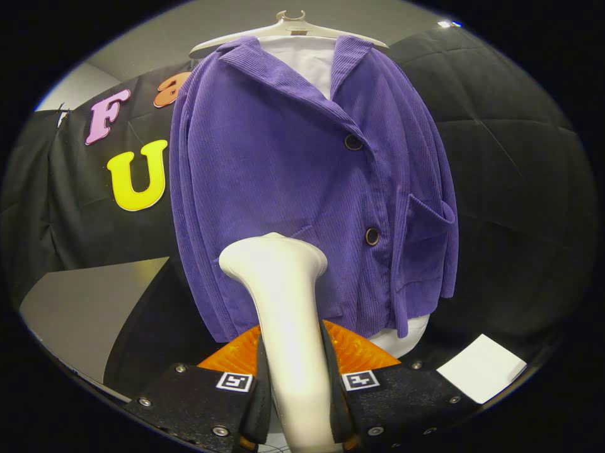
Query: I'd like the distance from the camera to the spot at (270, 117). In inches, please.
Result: 7.8 inches
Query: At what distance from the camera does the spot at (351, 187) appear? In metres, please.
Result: 0.211 metres
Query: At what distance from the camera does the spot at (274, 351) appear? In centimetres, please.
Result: 9.5 centimetres
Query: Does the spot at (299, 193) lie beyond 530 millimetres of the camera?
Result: no
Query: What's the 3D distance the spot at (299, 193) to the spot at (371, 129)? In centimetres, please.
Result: 12.2 centimetres
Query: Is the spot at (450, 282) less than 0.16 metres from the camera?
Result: no
